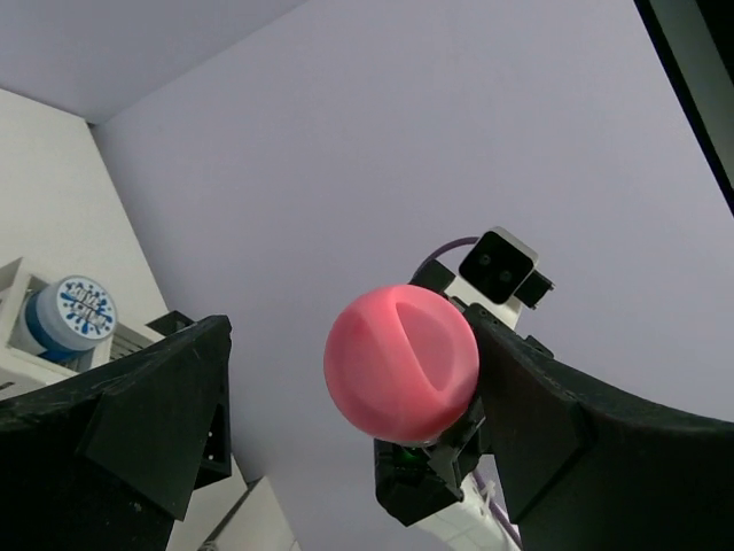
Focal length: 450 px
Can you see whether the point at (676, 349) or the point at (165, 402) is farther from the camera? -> Of the point at (676, 349) and the point at (165, 402), the one farther from the camera is the point at (676, 349).
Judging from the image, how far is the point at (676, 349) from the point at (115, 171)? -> The segment joining the point at (676, 349) and the point at (115, 171) has a length of 99.0 cm.
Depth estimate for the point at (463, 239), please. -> In camera coordinates, the point at (463, 239) has a depth of 69.3 cm.
